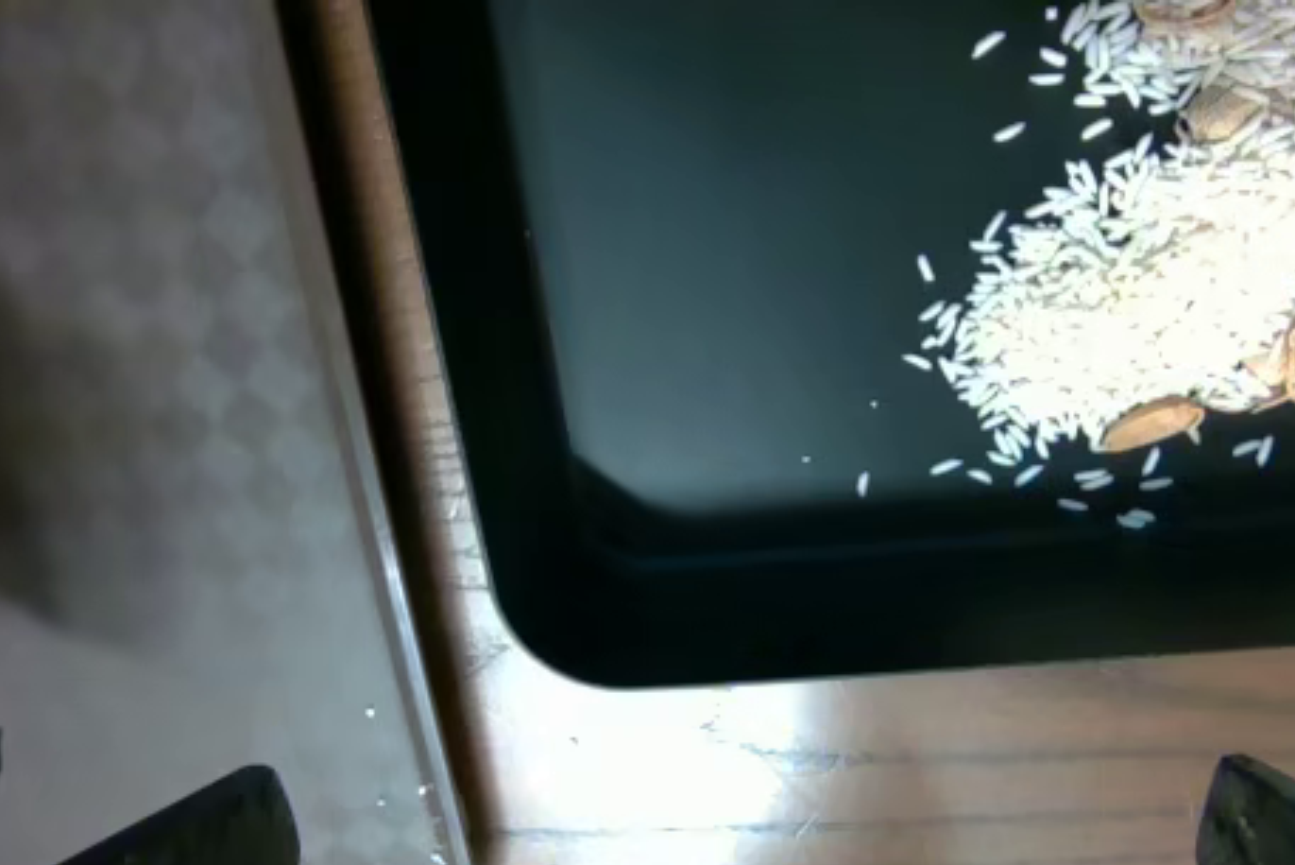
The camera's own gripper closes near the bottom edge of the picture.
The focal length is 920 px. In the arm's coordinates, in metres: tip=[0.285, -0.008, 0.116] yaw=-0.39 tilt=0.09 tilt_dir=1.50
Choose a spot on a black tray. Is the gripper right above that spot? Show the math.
Black tray: at (695, 165)
Going straight down, the gripper lands at: (747, 472)
Gap right in the image ≈ -0.012 m
Gap up in the image ≈ 0.068 m
Image right, in the arm's axes = (cos(yaw), sin(yaw)) = (cos(-0.39), sin(-0.39)) = (0.925, -0.380)
Image up, in the arm's axes = (-sin(yaw), cos(yaw)) = (0.380, 0.925)
Move = gap right × image right + gap up × image up = -0.012 × (0.925, -0.380) + 0.068 × (0.380, 0.925) = (0.015, 0.067) m
Target = tip + move = (0.285, -0.008) + (0.015, 0.067) = (0.300, 0.059) m
Distance to move = √(0.015² + 0.067²) = 0.069 m
Lined up (within 0.02 m)? 0.069 ≥ 0.02, so no
